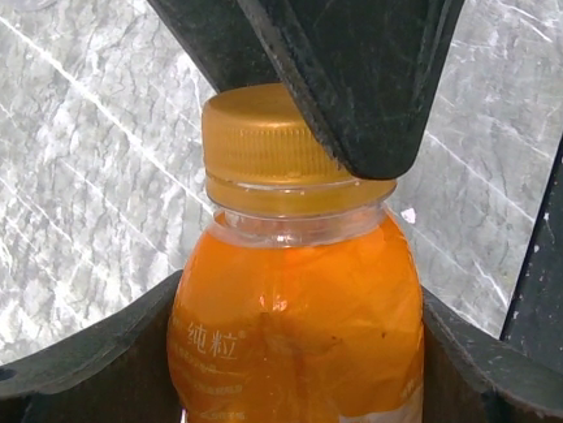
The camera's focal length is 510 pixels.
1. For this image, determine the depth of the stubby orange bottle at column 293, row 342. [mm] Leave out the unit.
96
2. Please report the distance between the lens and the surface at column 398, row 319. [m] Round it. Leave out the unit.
0.10
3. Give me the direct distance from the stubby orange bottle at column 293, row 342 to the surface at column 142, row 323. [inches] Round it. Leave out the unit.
1
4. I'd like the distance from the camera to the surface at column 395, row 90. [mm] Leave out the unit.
82
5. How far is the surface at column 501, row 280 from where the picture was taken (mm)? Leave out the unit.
290
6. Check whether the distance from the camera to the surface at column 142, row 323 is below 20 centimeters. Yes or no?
yes
